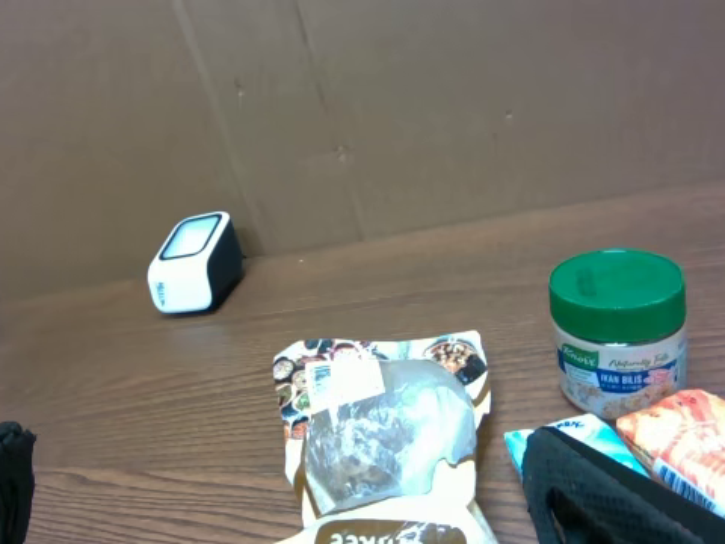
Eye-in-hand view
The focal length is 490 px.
lateral delta fingertips to the snack bag at (x=379, y=414)
Report lengths in cm. Return JSON. Positive means right. -> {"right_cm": 5.2}
Which side of the fingers is the jar at (x=618, y=307) on, and how far over (cm)? Return JSON. Positive means right. -> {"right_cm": 17.2}
Tell me whether the jaws would still fall short of the jar at (x=618, y=307) once pushed 7cm along their axis. Return JSON. -> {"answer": true}
How far is it, along the gripper's heading, from the fingertips to the snack bag at (x=379, y=414) (cm)? Return JSON. -> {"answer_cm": 15.7}
